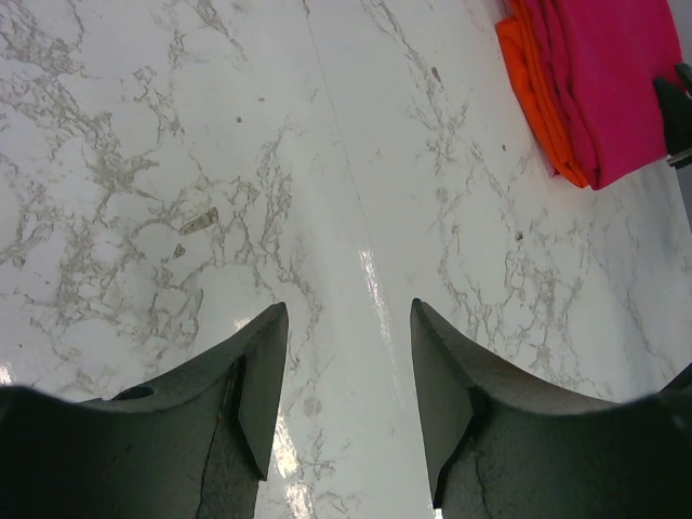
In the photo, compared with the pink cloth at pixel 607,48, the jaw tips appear lower.
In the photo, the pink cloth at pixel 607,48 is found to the right of the gripper.
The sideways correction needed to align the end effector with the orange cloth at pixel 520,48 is 6.4 inches right.
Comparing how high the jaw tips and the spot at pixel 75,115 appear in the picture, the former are lower.
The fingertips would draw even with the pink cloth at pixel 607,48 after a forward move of 13.3 inches.
